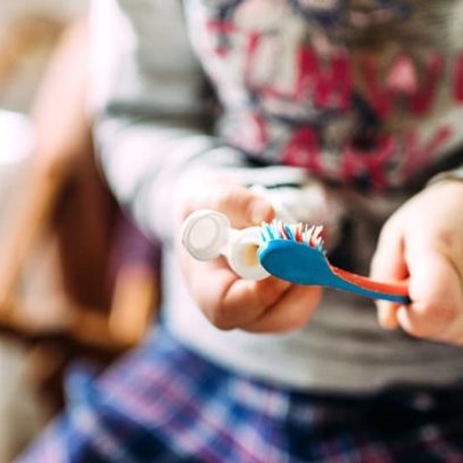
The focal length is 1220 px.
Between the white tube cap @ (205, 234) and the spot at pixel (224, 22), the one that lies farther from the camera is the spot at pixel (224, 22).
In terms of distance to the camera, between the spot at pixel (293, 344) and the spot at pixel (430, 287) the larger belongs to the spot at pixel (293, 344).
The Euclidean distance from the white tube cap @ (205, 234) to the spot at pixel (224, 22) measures 0.15 metres.
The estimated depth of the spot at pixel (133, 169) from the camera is 0.65 metres.
